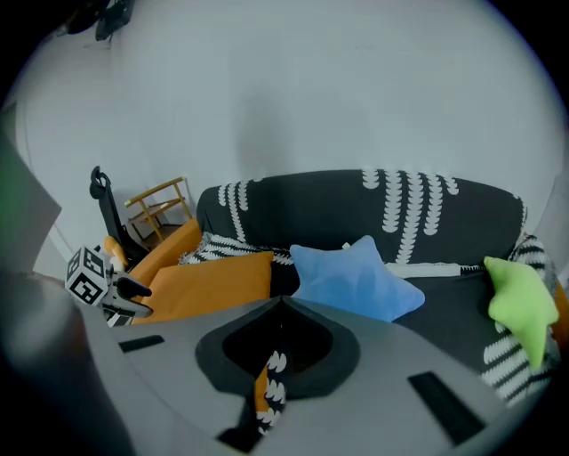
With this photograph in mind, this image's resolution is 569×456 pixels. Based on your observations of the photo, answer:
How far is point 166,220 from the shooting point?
102.2 cm

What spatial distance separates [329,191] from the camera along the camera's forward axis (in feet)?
1.217

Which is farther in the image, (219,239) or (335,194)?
(219,239)

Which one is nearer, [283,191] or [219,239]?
[283,191]

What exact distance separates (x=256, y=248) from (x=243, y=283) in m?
0.263

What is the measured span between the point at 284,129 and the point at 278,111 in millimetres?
59

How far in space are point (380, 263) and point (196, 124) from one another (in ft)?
2.755

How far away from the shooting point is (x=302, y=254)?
0.341m

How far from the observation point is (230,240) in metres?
0.646

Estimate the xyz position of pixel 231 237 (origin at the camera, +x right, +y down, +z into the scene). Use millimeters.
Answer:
(-260, 28, 631)

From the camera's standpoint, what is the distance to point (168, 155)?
2.074 ft

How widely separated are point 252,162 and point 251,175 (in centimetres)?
5.4

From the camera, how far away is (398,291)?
204 millimetres

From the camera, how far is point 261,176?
19.46 inches

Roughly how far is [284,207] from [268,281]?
242 mm

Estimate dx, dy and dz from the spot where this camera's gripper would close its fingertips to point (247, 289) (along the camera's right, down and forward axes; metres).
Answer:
(-0.086, 0.092, 0.207)

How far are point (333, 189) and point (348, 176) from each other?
2.15 inches

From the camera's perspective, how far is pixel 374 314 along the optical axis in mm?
183

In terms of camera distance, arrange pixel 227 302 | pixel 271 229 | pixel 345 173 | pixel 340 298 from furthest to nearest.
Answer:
1. pixel 271 229
2. pixel 345 173
3. pixel 227 302
4. pixel 340 298

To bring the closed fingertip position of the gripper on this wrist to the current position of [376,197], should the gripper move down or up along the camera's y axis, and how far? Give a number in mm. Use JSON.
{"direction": "up", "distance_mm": 146}

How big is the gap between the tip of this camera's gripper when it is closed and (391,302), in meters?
0.238

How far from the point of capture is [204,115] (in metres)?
0.408

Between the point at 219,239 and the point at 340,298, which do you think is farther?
the point at 219,239

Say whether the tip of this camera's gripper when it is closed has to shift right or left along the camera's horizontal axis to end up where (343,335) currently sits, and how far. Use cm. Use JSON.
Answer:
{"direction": "right", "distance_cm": 3.6}

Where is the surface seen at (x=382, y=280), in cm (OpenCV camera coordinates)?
(18.4, 9.1, 21.3)

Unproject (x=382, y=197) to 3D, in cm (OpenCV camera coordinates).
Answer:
(26.4, -9.3, 31.1)

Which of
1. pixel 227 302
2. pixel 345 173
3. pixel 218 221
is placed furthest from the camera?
pixel 218 221
